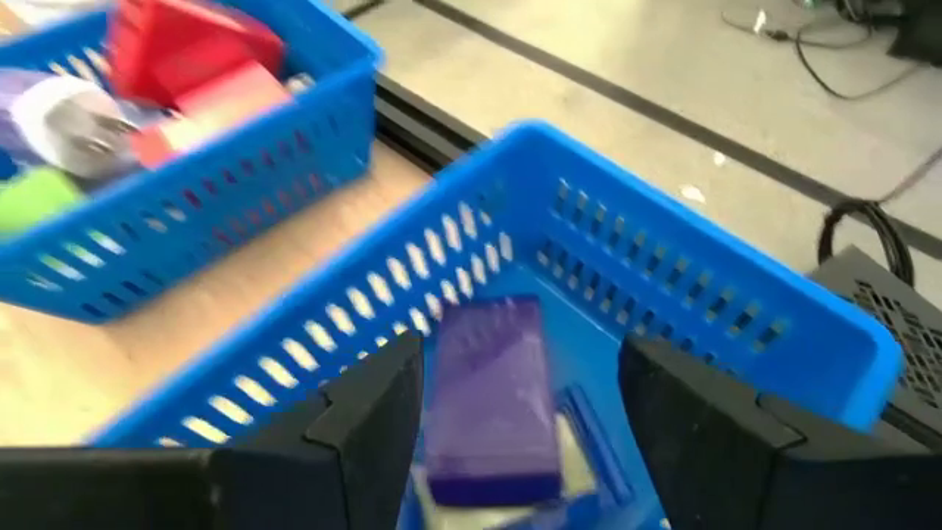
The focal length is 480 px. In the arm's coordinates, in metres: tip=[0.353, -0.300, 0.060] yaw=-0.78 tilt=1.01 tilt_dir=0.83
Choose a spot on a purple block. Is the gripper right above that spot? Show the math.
Purple block: pixel (490, 398)
Spot straight below the gripper: (517, 389)
Gap right in the picture ≈ -0.008 m
Gap up in the picture ≈ -0.002 m
Picture right, in the arm's axes = (cos(yaw), sin(yaw)) = (cos(-0.78), sin(-0.78)) = (0.711, -0.703)
Picture up, in the arm's axes = (-sin(yaw), cos(yaw)) = (0.703, 0.711)
Move = gap right · picture right + gap up · picture up = -0.008 · (0.711, -0.703) + (-0.002) · (0.703, 0.711) = (-0.007, 0.004) m
New position = tip + move = (0.353, -0.300) + (-0.007, 0.004) = (0.346, -0.296) m
Distance to move = √((-0.007)² + 0.004²) = 0.008 m
Lined up (within 0.02 m)? 0.008 < 0.02, so yes
